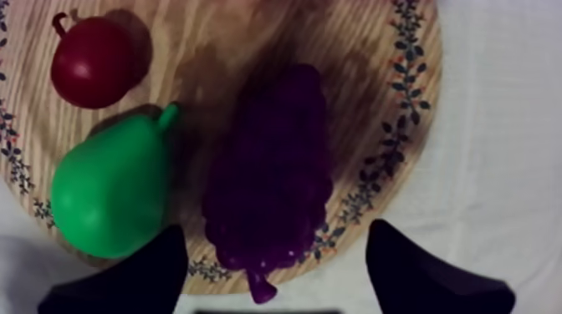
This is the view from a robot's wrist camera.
What distance is the spot at pixel <552, 210> from the camera at? Report lengths in inches. A rough figure will do. Write numbers in words.

Ten inches.

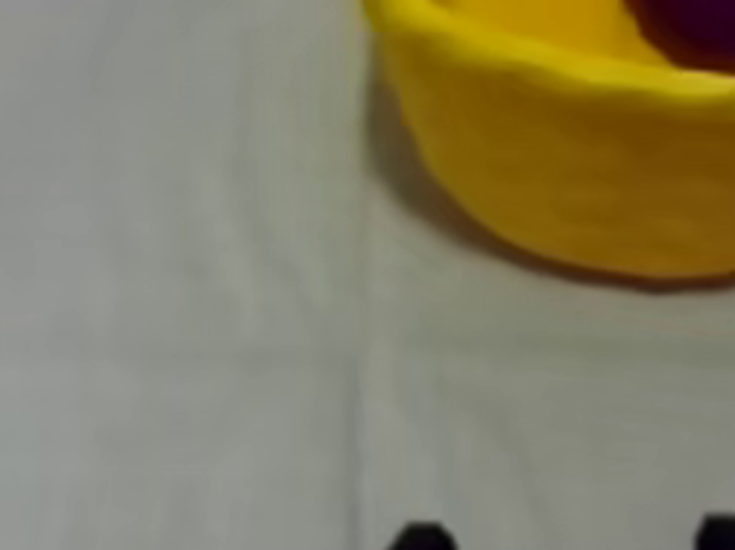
What distance is the spot at pixel <349, 19> from the camera at? Report lengths in inches. A rough figure will do. Write numbers in words.

Fifteen inches.

